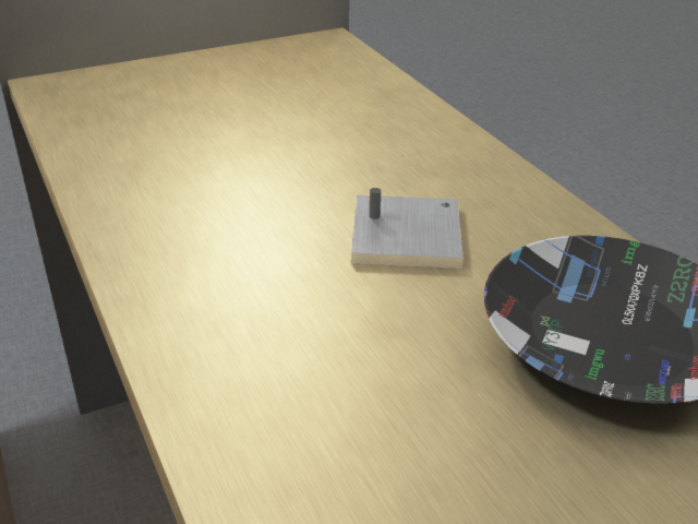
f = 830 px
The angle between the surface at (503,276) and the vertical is 57 deg.
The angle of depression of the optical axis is 35 deg.
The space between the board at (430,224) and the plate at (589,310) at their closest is 1.8 in.
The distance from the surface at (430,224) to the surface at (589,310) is 8.0 in.
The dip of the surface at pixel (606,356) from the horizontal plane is 0 deg.
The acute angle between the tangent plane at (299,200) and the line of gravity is 90 deg.
